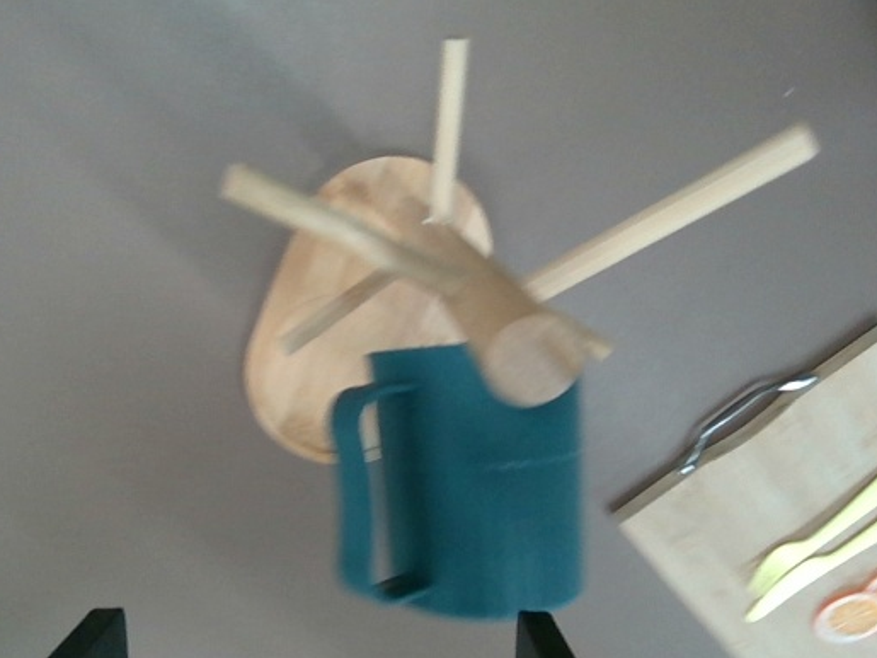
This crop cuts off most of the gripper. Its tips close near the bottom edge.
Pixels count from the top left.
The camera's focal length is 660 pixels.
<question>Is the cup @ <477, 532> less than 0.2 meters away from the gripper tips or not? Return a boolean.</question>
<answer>true</answer>
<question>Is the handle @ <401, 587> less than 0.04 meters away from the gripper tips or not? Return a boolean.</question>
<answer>false</answer>
